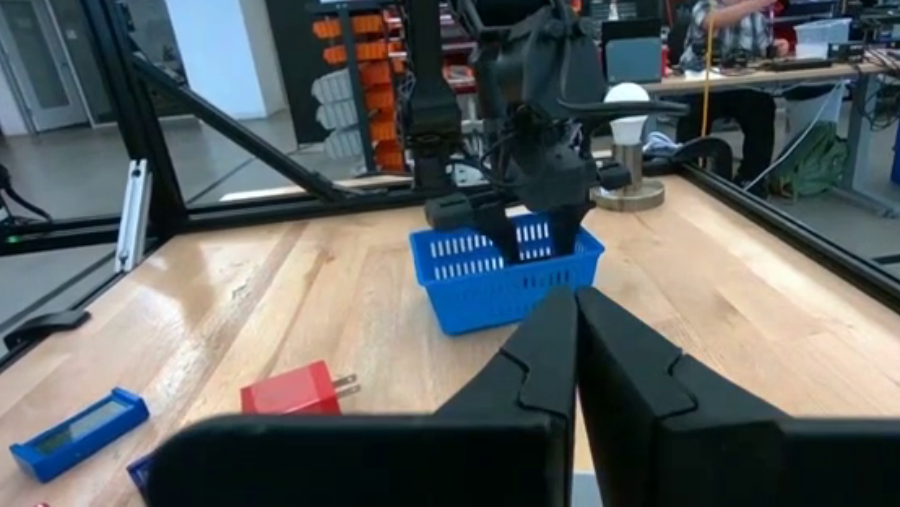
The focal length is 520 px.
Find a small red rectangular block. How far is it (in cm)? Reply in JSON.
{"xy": [296, 392], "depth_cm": 33.9}
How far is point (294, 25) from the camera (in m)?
3.978
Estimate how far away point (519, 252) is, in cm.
47.0
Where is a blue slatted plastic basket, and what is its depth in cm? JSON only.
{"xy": [483, 294], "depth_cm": 43.1}
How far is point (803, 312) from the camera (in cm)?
43.0
